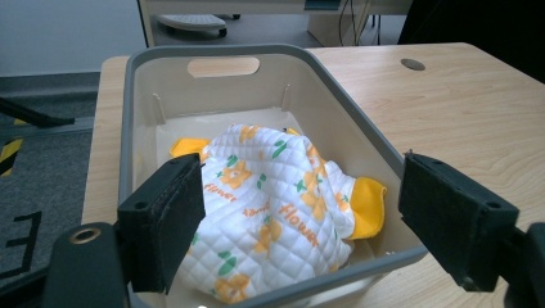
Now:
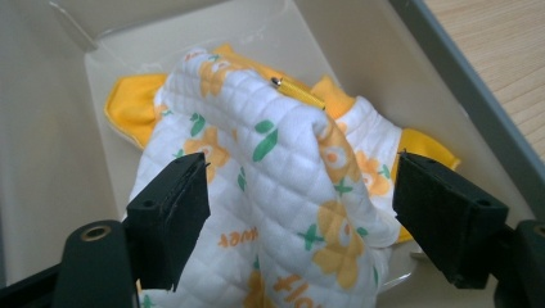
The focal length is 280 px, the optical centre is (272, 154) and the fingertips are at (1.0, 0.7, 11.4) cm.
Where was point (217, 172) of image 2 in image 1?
[243, 183]
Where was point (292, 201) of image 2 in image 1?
[292, 170]
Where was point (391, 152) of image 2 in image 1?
[349, 189]
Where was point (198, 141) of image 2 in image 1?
[231, 169]
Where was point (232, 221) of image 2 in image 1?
[251, 204]
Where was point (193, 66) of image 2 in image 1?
[236, 128]
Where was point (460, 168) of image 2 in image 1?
[388, 196]
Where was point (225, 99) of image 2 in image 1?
[257, 138]
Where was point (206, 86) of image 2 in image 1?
[244, 136]
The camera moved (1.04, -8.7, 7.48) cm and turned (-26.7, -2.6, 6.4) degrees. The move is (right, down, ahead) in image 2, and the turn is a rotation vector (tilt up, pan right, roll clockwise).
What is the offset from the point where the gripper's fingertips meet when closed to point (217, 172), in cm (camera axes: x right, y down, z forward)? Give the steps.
Match in image 1: (243, 183)
Lens distortion: small
Corrected for the turn = (243, 183) rotated by (26.7, 2.6, -6.4) degrees = (251, 51)
Shift in y = 51 - 172 = -121 px
Pixels from centre = 51 - 154 = -103 px
Depth = (focal length × move down - pixels from centre × move ahead) / shift = (280 × (-8.7) - (-103) × 7.48) / (-121) = (-2436 - (-770.44)) / (-121) = -1665.56 / (-121) = 13.8 cm
Right of the camera = (x - centre x) × depth / focal length = (217 - 272) × 13.8 / 280 = -2.7 cm
Down from the camera = (y - centre y) × depth / focal length = (172 - 154) × 13.8 / 280 = 0.9 cm
Offset = (right, down, depth) - fingertips = (-2.7, 0.9, 13.8) - (1.0, 0.7, 11.4) = (-3.7, 0.2, 2.4) cm
Is that point where the fingertips would close? no
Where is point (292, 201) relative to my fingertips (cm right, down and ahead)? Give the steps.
Match in image 1: (292, 170)
Lens distortion: small
Corrected for the turn = (292, 170) rotated by (26.7, 2.6, -6.4) degrees = (301, 29)
Shift in y = 29 - 201 = -172 px
Pixels from centre = 29 - 154 = -125 px
Depth = (focal length × move down - pixels from centre × move ahead) / shift = (280 × (-8.7) - (-125) × 7.48) / (-172) = (-2436 - (-935)) / (-172) = -1501 / (-172) = 8.7 cm
Right of the camera = (x - centre x) × depth / focal length = (292 - 272) × 8.7 / 280 = 0.6 cm
Down from the camera = (y - centre y) × depth / focal length = (201 - 154) × 8.7 / 280 = 1.5 cm
Offset = (right, down, depth) - fingertips = (0.6, 1.5, 8.7) - (1.0, 0.7, 11.4) = (-0.4, 0.8, -2.7) cm
Is that point where the fingertips would close? maybe
